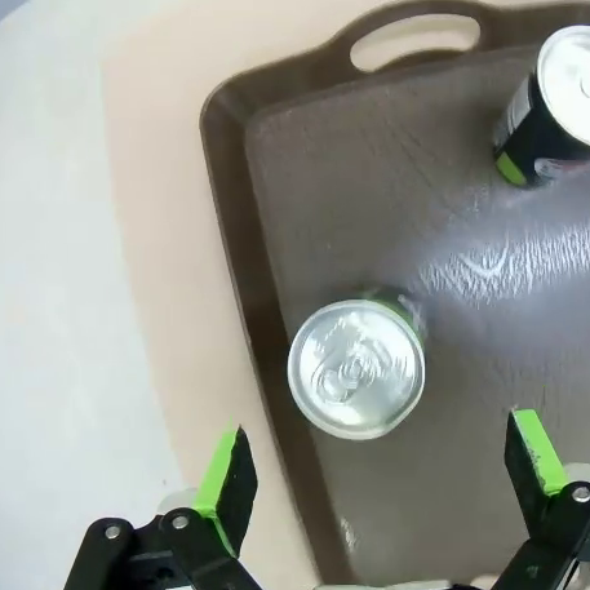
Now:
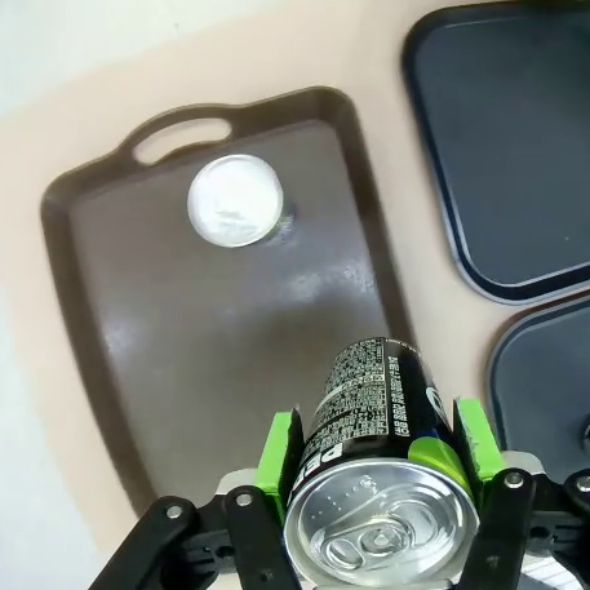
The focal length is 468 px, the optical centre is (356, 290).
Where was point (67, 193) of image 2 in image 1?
[247, 98]
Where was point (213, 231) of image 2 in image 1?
[575, 121]
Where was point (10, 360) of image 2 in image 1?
[131, 332]
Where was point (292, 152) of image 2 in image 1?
hidden
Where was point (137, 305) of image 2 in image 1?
[343, 256]
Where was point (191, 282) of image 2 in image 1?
[428, 226]
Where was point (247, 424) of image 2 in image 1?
[484, 420]
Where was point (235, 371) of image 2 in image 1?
[479, 349]
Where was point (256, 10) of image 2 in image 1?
out of view
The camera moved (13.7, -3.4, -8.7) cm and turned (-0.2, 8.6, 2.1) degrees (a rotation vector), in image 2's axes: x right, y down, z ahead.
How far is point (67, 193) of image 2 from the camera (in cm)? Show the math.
In image 1: (247, 98)
Lens distortion: too large to triangulate
Depth ~ 35.4 cm
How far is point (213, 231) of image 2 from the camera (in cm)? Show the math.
In image 1: (575, 121)
Lens distortion: too large to triangulate
Depth ~ 25.4 cm
